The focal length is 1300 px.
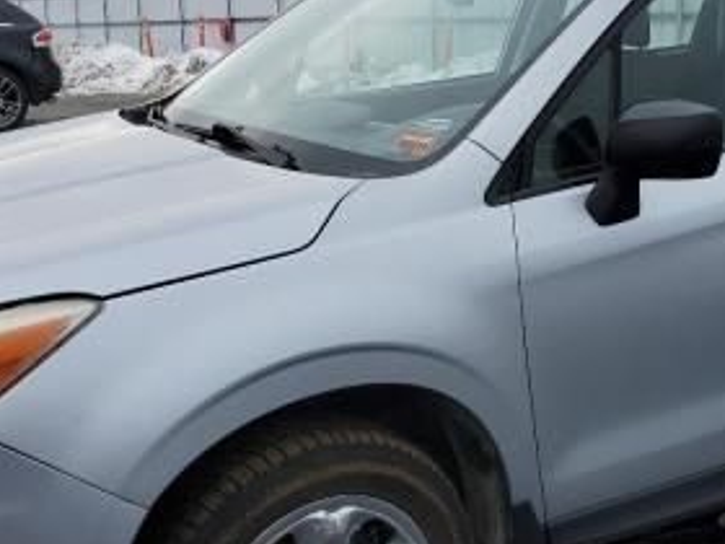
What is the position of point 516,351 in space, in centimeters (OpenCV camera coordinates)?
(32, 17, 271)

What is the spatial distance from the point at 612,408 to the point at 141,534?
1.08 meters

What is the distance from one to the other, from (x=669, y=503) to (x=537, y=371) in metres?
0.58

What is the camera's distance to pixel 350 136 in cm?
304

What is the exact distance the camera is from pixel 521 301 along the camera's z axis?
107 inches

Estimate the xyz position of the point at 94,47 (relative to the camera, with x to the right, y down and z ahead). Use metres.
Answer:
(-5.54, -4.66, 27.47)

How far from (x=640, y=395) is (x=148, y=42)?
28133 mm

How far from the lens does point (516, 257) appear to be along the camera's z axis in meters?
2.70

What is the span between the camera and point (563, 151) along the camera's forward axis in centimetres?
283

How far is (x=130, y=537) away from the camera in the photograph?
2.35 m

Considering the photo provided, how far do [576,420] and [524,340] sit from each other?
9.9 inches

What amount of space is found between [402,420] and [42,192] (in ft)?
3.08

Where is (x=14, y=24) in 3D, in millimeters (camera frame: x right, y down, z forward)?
(-3911, -2788, 14973)

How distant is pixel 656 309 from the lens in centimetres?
287

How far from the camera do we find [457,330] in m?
2.63

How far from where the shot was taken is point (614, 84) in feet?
9.53

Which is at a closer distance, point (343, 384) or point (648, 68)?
point (343, 384)

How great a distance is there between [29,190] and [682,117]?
144 cm

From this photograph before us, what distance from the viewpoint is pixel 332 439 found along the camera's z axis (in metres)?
2.54
